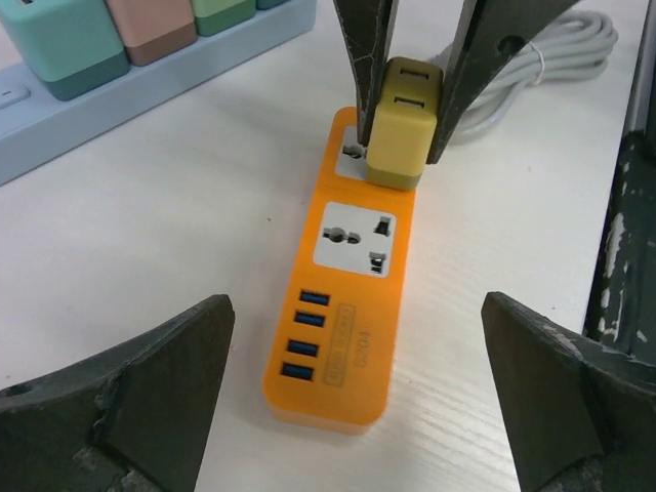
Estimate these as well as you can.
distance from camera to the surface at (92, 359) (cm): 9.7
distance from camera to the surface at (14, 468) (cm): 6.1
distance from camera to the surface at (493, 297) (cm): 13.7
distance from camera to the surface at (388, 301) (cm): 18.4
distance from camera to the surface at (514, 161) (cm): 26.8
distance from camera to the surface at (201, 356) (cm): 12.2
